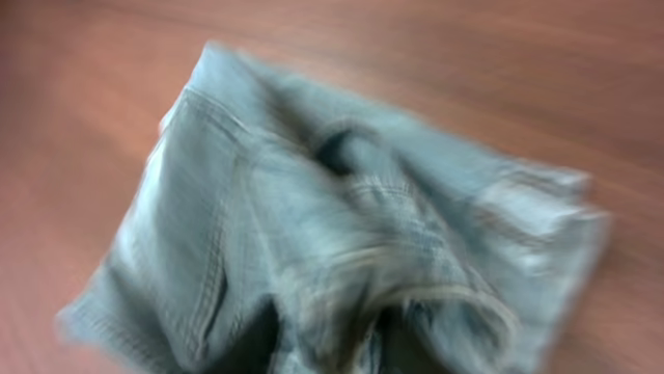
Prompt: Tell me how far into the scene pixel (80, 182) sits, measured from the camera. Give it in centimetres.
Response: 33.6 centimetres

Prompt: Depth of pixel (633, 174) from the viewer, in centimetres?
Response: 17.4 centimetres

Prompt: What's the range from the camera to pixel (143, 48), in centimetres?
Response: 34.9 centimetres

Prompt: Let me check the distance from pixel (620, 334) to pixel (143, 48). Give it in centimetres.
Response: 44.1 centimetres

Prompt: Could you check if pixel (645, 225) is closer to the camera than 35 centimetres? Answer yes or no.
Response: Yes

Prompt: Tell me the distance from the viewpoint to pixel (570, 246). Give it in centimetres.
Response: 15.8 centimetres

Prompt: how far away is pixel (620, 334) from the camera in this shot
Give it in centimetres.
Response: 16.2 centimetres

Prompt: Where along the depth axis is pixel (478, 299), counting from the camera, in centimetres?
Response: 15.3 centimetres

